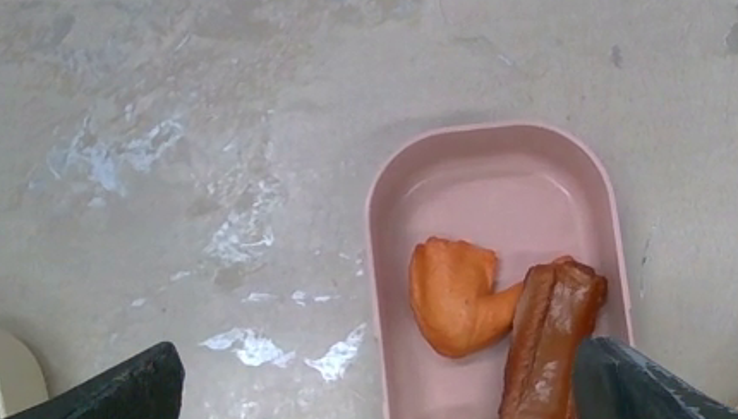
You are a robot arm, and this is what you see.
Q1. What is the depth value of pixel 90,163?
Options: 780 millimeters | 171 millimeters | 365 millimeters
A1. 365 millimeters

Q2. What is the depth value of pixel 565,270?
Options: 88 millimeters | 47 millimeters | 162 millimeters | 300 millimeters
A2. 300 millimeters

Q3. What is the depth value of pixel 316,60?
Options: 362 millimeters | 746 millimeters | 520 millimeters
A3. 362 millimeters

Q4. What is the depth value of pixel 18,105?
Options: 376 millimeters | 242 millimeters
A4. 376 millimeters

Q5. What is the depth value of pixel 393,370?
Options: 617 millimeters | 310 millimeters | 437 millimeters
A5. 310 millimeters

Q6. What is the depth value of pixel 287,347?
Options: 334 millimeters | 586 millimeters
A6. 334 millimeters

